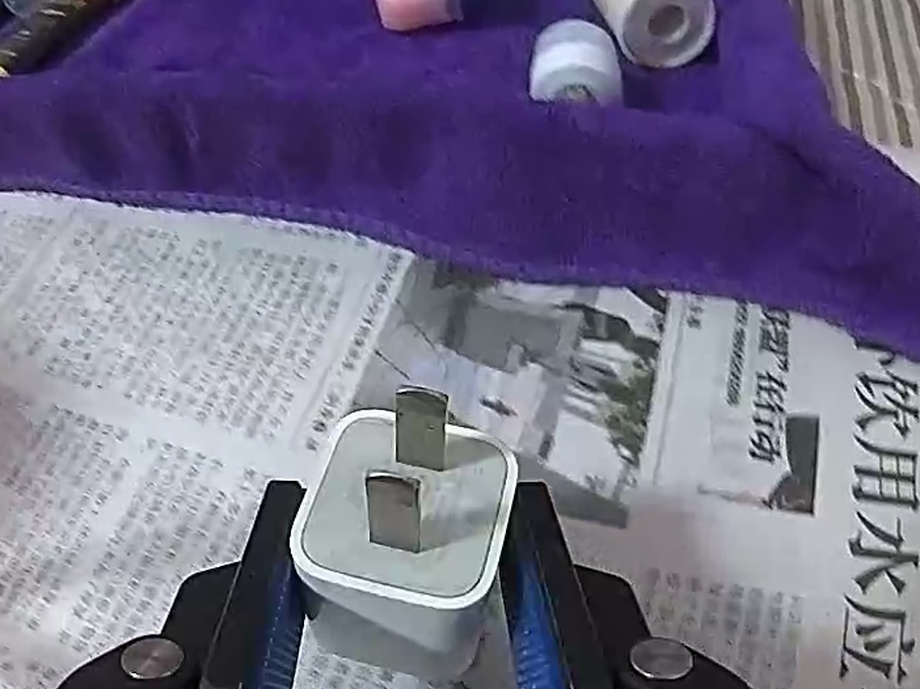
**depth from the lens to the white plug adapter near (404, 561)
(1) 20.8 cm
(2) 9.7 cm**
2

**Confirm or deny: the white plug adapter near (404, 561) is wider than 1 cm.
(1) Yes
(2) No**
1

